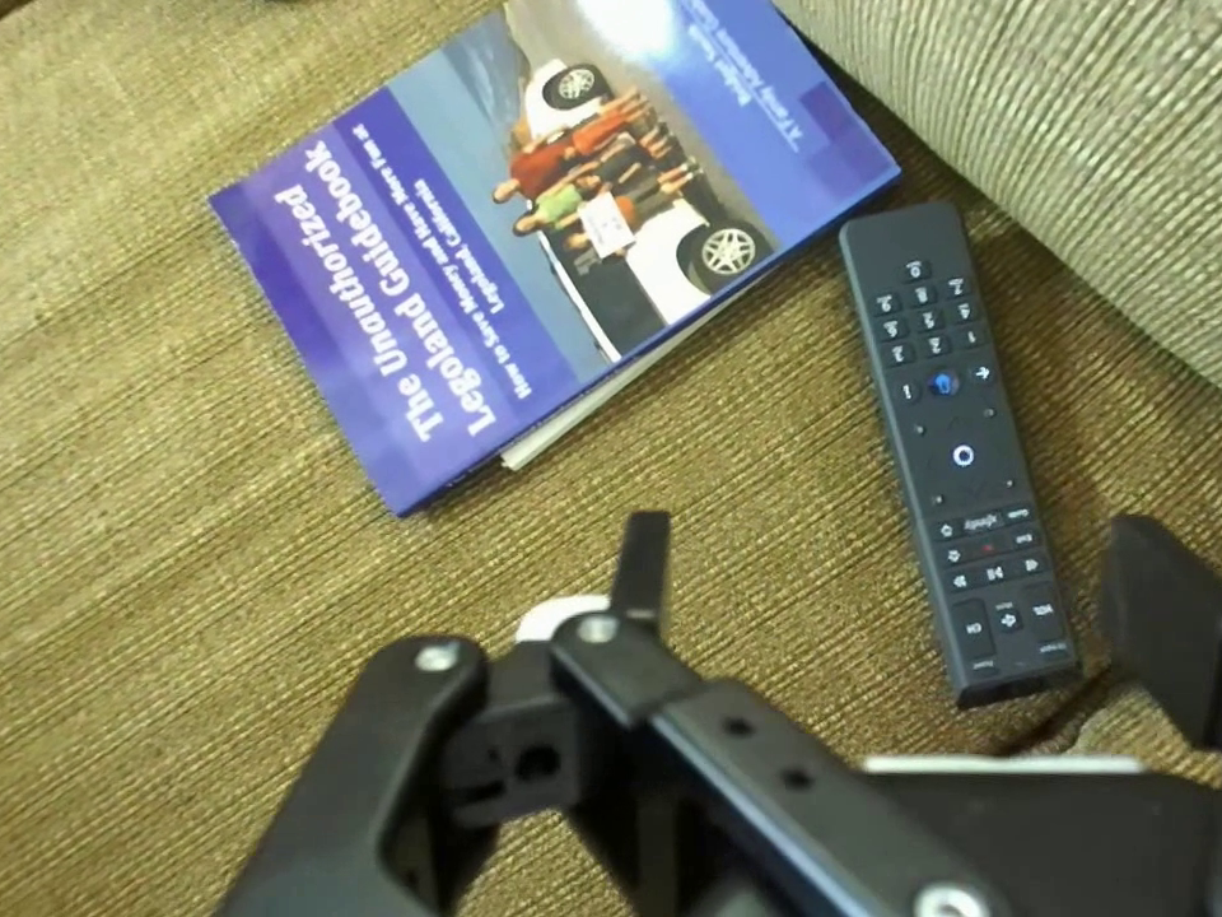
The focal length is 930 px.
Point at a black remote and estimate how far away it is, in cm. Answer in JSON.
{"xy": [927, 333], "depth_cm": 33.6}
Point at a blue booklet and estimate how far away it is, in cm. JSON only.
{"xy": [577, 176], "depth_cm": 36.2}
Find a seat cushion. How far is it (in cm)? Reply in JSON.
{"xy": [158, 568], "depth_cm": 36.5}
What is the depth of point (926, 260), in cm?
33.9
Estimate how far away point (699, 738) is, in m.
0.090
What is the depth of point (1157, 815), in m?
0.089
